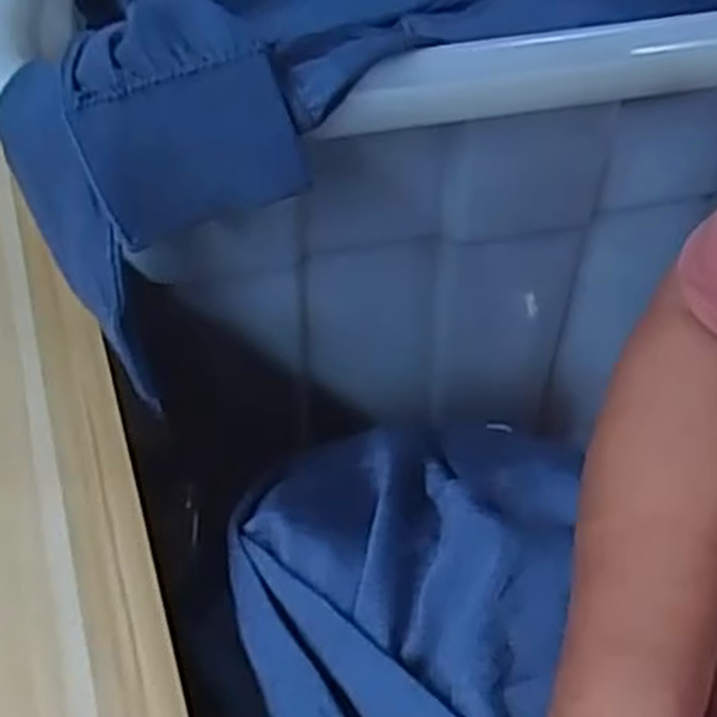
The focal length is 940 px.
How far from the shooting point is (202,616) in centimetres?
42.0

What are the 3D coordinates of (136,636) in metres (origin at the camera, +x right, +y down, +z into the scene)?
(-0.080, 0.100, 0.352)

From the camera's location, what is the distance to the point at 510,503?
427 mm

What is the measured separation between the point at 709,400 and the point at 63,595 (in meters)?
0.242

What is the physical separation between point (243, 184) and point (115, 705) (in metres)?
0.205

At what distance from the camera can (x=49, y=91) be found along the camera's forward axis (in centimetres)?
38.7

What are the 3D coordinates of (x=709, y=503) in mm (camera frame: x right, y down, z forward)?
(111, 46, 304)

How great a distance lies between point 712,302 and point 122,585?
24.0 cm

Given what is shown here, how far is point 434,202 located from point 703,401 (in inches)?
9.19

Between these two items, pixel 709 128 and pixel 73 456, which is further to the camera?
pixel 709 128

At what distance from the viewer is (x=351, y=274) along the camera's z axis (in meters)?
0.559

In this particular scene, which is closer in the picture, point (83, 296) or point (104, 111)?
point (104, 111)

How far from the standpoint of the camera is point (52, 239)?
41.6 centimetres

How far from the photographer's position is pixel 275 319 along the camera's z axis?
56.8 cm

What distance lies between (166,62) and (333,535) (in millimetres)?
215

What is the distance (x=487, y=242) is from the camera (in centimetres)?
54.9

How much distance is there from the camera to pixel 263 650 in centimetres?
38.8

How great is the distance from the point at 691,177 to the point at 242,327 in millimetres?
281

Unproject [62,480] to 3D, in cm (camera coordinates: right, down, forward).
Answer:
(-12.0, 4.9, 38.9)

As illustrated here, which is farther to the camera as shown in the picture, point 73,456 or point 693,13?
point 693,13

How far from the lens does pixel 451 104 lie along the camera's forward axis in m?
0.417

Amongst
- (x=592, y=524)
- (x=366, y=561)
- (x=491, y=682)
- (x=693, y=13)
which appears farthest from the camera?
(x=693, y=13)

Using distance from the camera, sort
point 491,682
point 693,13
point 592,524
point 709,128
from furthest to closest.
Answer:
1. point 709,128
2. point 693,13
3. point 491,682
4. point 592,524
